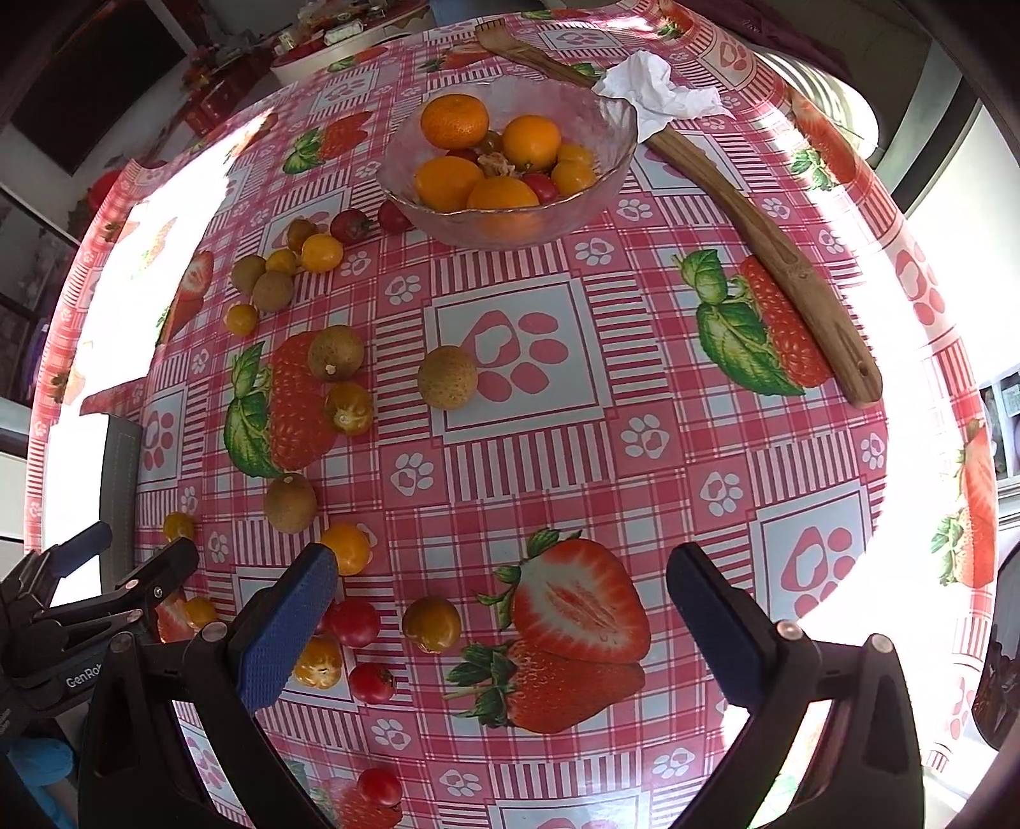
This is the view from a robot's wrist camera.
<question>If I poke the right side of the round brown rough-skinned fruit at (338, 349), as seen in the image, does it move closer to the long wooden fork at (813, 292)?</question>
<answer>no</answer>
<question>Which way should the wrist camera pan, right or left, to push the long wooden fork at (813, 292) out of the image soonest?</question>
<answer>left</answer>
<question>If the image is split into two equal columns numbered 0 and 1 from the right, which holds the round brown rough-skinned fruit at (338, 349), column 0 or column 1?</question>
<answer>column 1</answer>
